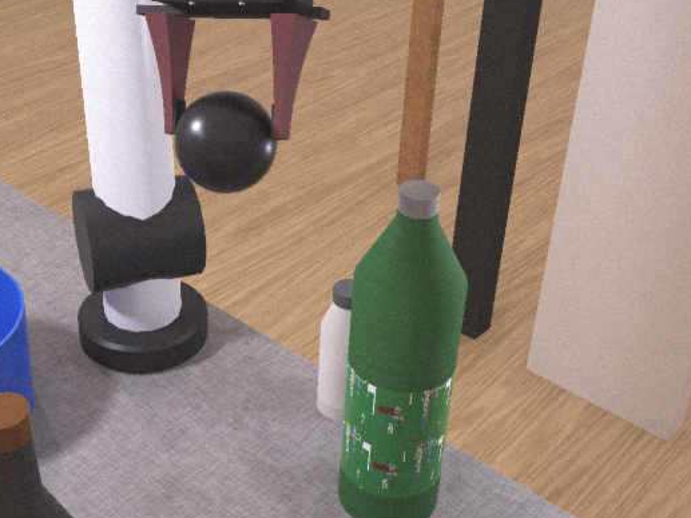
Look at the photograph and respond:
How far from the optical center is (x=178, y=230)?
1010mm

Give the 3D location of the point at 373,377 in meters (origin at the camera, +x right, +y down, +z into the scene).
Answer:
(0.022, 0.092, 0.828)

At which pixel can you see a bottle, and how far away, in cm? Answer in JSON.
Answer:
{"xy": [401, 366], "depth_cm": 81.3}

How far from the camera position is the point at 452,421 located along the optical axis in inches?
84.82

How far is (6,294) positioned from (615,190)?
1.279m

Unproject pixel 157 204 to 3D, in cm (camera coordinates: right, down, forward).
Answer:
(-17.9, -5.1, 100.1)

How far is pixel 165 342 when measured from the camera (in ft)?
3.456

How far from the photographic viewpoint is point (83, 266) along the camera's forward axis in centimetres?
105.4

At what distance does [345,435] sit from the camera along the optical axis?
0.893 metres

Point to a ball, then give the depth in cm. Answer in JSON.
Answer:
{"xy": [225, 142], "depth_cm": 65.3}

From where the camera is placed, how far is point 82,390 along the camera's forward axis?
3.409 ft

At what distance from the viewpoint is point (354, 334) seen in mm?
830

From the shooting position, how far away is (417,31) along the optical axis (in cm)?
269.1
